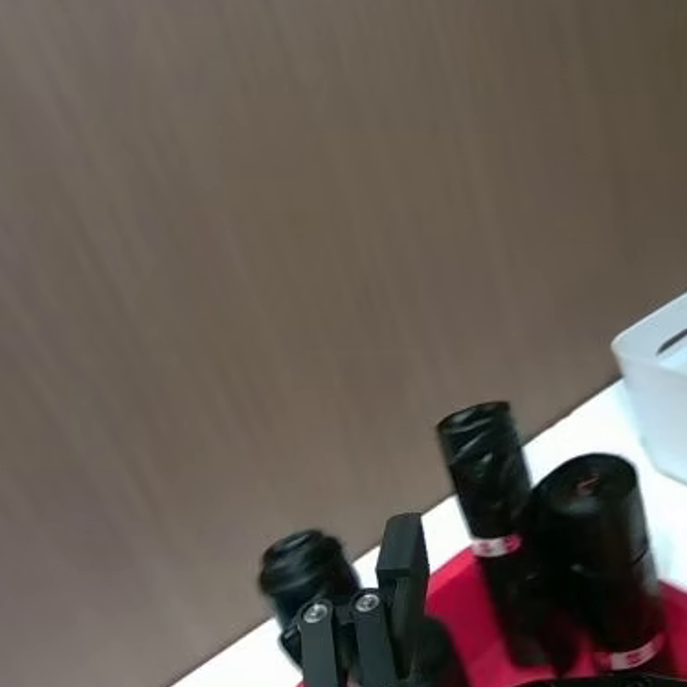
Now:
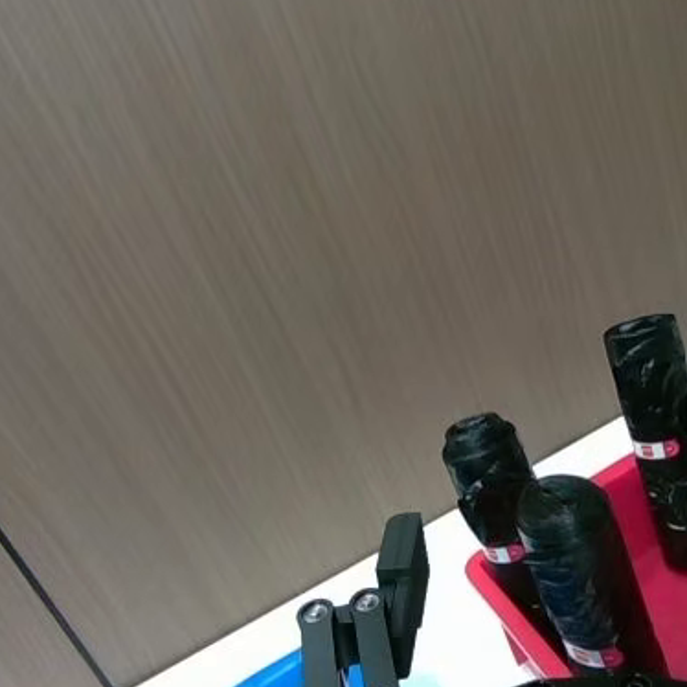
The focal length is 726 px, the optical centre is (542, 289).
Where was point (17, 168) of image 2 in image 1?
out of view
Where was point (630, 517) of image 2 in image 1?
[469, 616]
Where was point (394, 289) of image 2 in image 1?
[199, 378]
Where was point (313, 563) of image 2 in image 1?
out of view
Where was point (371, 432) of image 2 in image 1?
[173, 542]
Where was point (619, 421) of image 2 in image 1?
[454, 499]
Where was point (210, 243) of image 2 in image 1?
out of view
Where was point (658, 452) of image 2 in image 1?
[498, 549]
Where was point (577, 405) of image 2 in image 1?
[409, 486]
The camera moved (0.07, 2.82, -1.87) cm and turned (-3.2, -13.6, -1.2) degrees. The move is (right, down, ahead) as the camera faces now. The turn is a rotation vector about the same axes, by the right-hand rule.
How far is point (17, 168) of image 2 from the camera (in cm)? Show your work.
Match in image 1: out of view, so can't triangulate
Depth ≈ 43.6 cm
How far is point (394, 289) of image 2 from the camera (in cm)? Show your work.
Match in image 1: (199, 378)
Lens distortion: small
With the camera's turn undone = (199, 378) rotated by (3.2, 13.6, 1.2) degrees = (392, 327)
Shift in y = 327 - 289 = 38 px
Pixels from centre = 327 - 289 = 38 px
Depth = (focal length * move down - pixels from centre * move ahead) / shift = (726 * 2.82 - 38 * (-1.87)) / 38 = (2047.32 - (-71.06)) / 38 = 2118.38 / 38 = 55.7 cm
